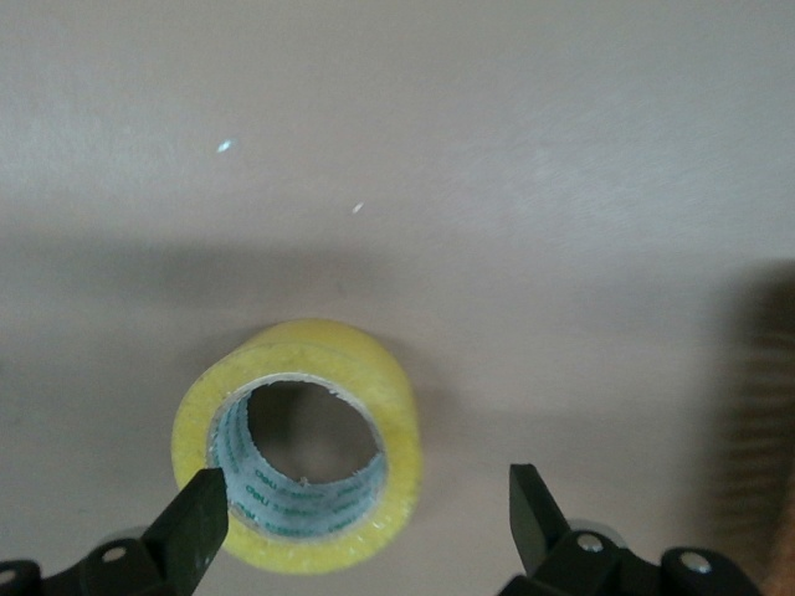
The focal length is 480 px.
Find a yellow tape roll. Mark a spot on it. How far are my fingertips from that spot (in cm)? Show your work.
Where the fingertips would meet: pixel (369, 474), depth ≈ 16.4 cm
Yellow tape roll: pixel (291, 527), depth ≈ 21.1 cm
Forward = object depth - fingertip depth = 21.1 - 16.4 = 4.7 cm
Right of the fingertips ≈ -3.7 cm
Down from the fingertips ≈ 4.0 cm
Total distance = √(forward² + right² + down²) = √(4.7² + (-3.7)² + 4.0²) = 7.2 cm
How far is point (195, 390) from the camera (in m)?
0.192
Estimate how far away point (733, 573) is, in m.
0.093
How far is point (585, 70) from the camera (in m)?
0.219
